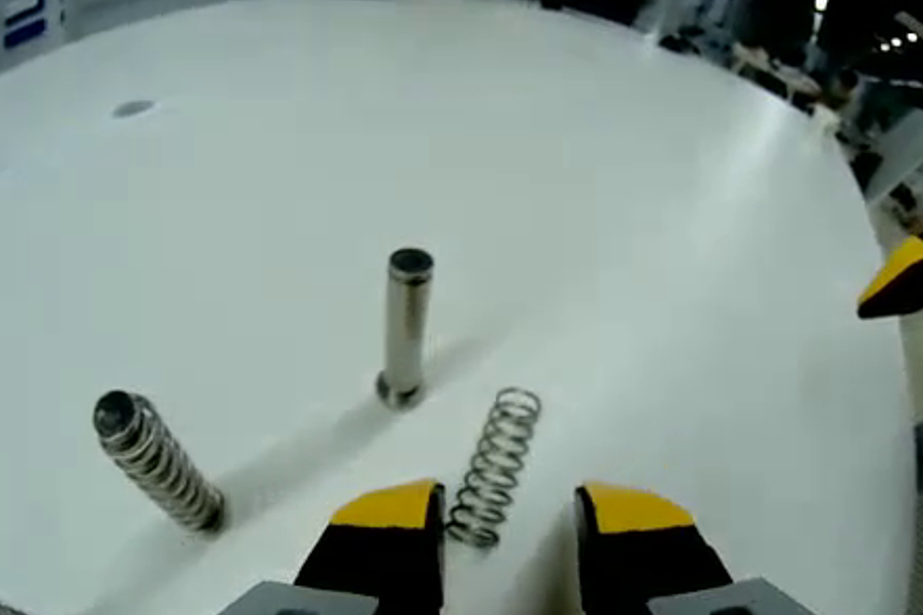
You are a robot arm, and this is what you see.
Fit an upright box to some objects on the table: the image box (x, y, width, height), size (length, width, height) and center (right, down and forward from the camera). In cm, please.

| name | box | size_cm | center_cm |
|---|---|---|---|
| metal pin | [377, 249, 56, 161] | [1.2, 1.1, 5.8] | [-1.7, 1.0, 12.9] |

